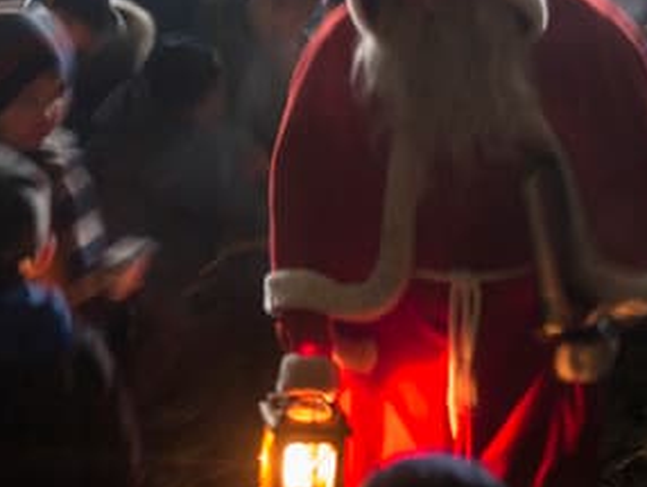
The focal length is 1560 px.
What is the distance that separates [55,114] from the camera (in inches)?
192

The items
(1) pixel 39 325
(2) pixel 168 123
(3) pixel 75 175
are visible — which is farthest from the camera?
(2) pixel 168 123

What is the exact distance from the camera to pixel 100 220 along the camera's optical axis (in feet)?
18.0

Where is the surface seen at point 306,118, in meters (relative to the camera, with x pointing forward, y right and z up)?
(3.97, -0.04, 0.32)

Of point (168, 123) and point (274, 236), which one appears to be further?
point (168, 123)

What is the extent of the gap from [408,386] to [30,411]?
37.9 inches

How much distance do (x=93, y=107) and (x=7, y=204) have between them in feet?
9.23

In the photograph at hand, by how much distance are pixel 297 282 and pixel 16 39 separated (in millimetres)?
1463

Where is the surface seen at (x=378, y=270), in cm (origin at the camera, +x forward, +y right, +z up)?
(384, 14, -7)

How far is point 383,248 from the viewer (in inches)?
151

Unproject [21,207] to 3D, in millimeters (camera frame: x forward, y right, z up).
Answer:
(3586, -689, 83)

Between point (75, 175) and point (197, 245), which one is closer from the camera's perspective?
point (75, 175)

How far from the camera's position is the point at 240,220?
20.0 feet

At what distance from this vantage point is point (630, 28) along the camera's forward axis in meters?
3.98

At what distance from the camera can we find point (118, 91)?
6.17 m

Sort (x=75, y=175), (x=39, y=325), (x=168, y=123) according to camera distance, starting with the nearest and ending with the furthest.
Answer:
(x=39, y=325), (x=75, y=175), (x=168, y=123)

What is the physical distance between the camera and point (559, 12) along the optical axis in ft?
12.7

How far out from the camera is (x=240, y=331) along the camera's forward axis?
6.39m

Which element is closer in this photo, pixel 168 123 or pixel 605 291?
pixel 605 291

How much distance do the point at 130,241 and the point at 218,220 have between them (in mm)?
624

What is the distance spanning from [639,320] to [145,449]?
217cm

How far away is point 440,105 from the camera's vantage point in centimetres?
376

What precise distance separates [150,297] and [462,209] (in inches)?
98.6
